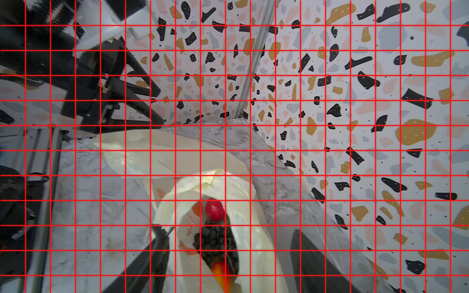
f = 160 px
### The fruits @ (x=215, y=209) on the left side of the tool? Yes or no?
Yes

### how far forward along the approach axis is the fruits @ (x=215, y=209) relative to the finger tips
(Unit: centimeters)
25.0 cm

